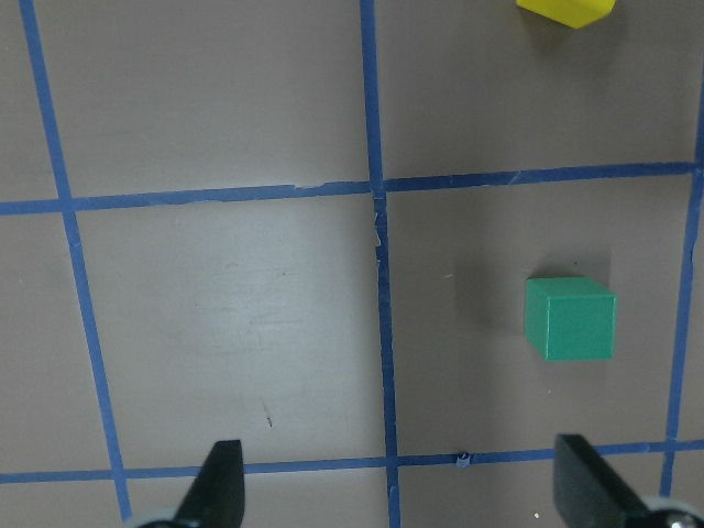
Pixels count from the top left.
Distance between the spot at (194, 351) and the spot at (198, 273) please
I need it in cm.
~6.7 cm
The spot at (655, 259) closer than 90 cm to the lens?
Yes
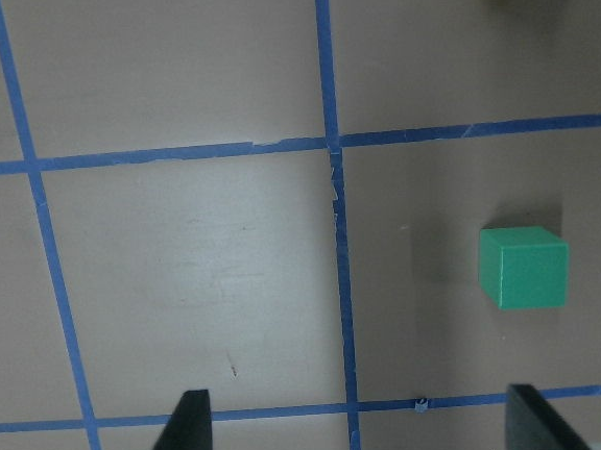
Distance between the spot at (520, 242) and the spot at (528, 375) please
I need it in cm.
~14.4 cm
The spot at (311, 328) closer than 20 cm to the lens?
No
